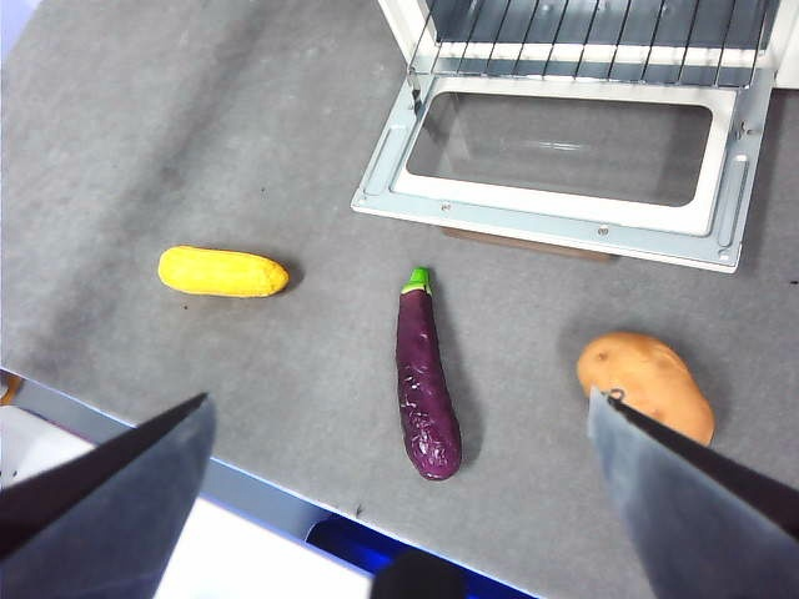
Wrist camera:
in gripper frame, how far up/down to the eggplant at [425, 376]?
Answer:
Down: 12.8 centimeters.
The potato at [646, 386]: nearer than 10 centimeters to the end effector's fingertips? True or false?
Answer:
False.
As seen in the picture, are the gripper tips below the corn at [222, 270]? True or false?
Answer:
True.
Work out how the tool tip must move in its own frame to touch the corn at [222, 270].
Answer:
Left: 16.3 centimeters; down: 8.4 centimeters; forward: 35.5 centimeters.
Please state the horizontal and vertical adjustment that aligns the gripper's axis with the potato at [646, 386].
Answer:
Right: 14.3 centimeters; down: 10.1 centimeters.
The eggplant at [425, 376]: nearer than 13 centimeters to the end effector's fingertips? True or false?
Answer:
False.
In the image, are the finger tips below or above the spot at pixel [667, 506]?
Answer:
Above.
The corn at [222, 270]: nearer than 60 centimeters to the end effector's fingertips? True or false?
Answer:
True.
